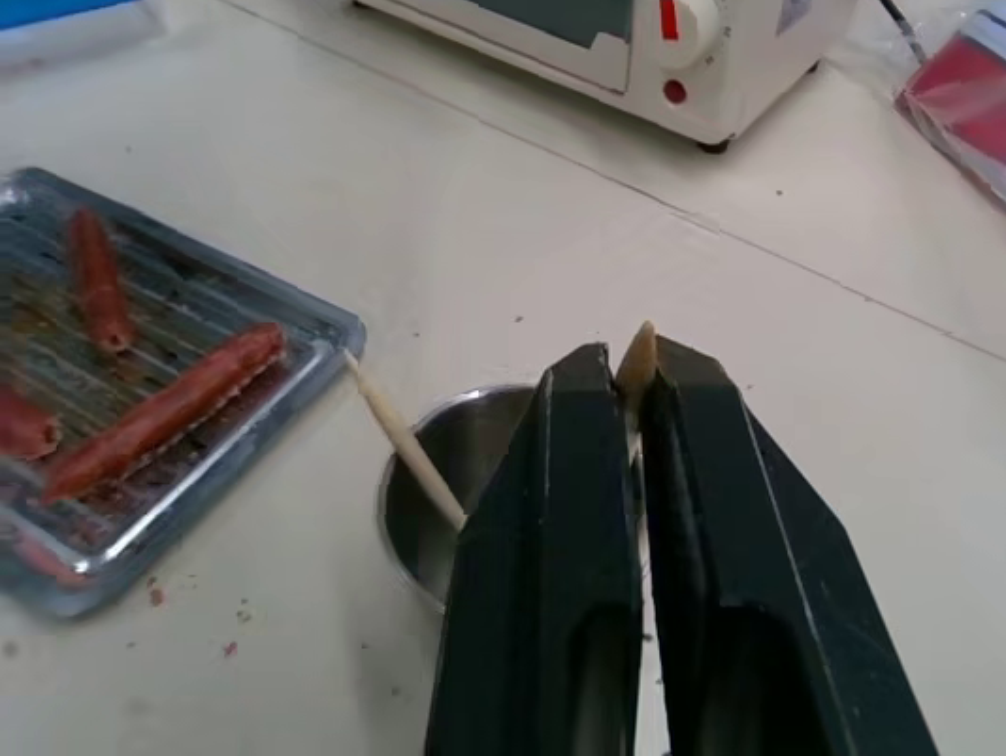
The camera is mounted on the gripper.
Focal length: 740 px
1. Which 3D move takes the sausage at 161,417 to the tray at 68,557, stated as camera left/right, up/down and forward/back distances? I need it in cm.
left by 1.4 cm, down by 4.0 cm, back by 2.6 cm
2. Based on the photo, is the sausage too wide to grip with fingers that open to 4 cm?
no
